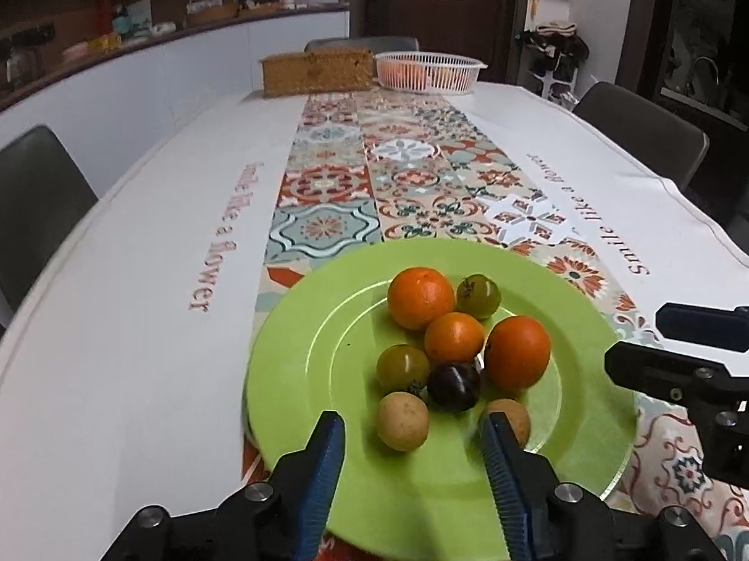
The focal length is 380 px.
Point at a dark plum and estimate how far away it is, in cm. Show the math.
Pixel: (454, 387)
Opposite edges: (426, 388), (480, 388)
Apparent size = 480 - 426 = 54 px
Actual size: about 2.7 cm
Distance from the camera = focal length * actual size / apparent size = 380 * 2.7 / 54 = 19.0 cm
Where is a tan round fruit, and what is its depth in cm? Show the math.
Pixel: (404, 421)
Opposite edges: (399, 452), (406, 392)
Apparent size = sqrt((406 - 399)^2 + (452 - 392)^2) = 60 px
Actual size: about 2.7 cm
Distance from the camera = focal length * actual size / apparent size = 380 * 2.7 / 60 = 17.1 cm
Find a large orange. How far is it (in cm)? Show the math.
Pixel: (517, 352)
Opposite edges: (509, 393), (525, 316)
Apparent size = sqrt((525 - 509)^2 + (393 - 316)^2) = 79 px
Actual size: about 3.9 cm
Distance from the camera = focal length * actual size / apparent size = 380 * 3.9 / 79 = 18.8 cm
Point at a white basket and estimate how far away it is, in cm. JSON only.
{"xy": [430, 71], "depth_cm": 71.4}
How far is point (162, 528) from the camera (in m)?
0.061
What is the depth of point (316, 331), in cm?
21.9
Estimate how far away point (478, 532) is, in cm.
14.2
